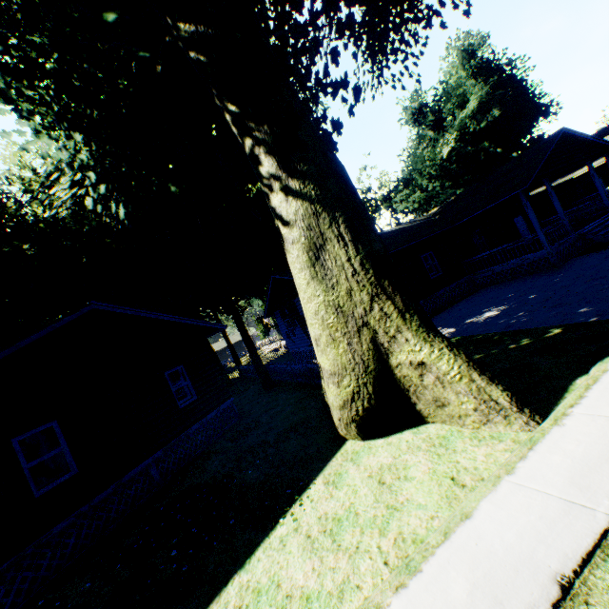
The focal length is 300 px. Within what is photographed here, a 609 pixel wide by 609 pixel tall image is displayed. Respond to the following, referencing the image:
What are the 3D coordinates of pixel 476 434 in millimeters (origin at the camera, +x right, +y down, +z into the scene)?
(3127, 2364, 5543)

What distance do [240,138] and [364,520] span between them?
9.21 meters

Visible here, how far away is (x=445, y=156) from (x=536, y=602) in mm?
49114

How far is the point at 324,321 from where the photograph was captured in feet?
24.6

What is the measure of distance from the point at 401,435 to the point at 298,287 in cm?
427

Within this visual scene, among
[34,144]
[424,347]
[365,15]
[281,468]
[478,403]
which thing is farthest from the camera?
[365,15]

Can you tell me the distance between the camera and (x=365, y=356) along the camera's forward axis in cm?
698

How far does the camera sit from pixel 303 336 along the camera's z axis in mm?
21578

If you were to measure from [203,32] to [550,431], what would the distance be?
10909 millimetres

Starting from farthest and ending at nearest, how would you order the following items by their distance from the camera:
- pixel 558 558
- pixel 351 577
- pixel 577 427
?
pixel 577 427, pixel 351 577, pixel 558 558

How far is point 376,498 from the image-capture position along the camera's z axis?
5102 millimetres

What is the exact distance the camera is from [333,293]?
737 cm

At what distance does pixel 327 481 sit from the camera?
6211 mm

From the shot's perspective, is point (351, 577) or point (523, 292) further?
point (523, 292)

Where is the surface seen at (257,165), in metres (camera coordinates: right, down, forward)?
(-1.29, -3.81, 8.31)

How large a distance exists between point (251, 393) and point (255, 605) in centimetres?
1664

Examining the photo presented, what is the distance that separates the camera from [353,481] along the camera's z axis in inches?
230

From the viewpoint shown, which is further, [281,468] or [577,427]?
[281,468]

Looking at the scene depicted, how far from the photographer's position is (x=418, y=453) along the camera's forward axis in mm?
5773

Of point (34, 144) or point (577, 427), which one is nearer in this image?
point (577, 427)

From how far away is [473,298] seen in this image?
17750 mm

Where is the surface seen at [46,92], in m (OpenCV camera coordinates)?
(-9.28, -7.60, 10.94)

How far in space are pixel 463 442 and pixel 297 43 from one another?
63.9ft
